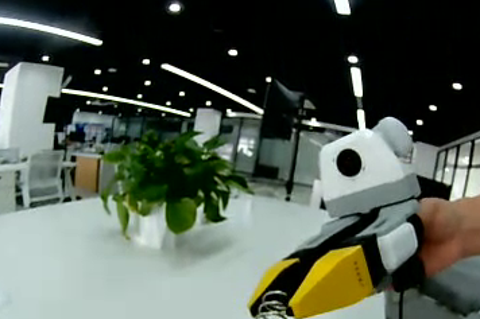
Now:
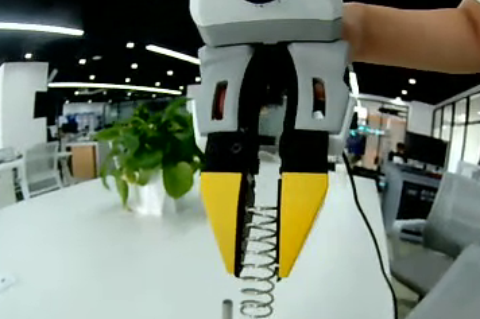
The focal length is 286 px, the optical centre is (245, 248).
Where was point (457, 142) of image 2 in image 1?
[459, 185]
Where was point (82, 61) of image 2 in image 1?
[98, 71]
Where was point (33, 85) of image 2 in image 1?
[46, 89]
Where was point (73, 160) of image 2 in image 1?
[77, 171]
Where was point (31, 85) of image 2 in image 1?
[45, 89]
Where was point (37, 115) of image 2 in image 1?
[46, 119]
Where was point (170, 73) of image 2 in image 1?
[182, 94]
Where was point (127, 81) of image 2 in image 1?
[139, 97]
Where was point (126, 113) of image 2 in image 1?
[134, 129]
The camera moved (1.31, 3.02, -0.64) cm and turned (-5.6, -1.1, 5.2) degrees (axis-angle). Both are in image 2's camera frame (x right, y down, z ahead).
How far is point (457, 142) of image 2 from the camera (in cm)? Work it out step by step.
In image 1: (459, 185)
Lens distortion: too large to triangulate
Depth by eye ≈ 393.1 cm
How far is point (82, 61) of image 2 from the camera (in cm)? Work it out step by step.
In image 1: (98, 71)
Lens distortion: too large to triangulate
Depth by eye ≈ 428.4 cm
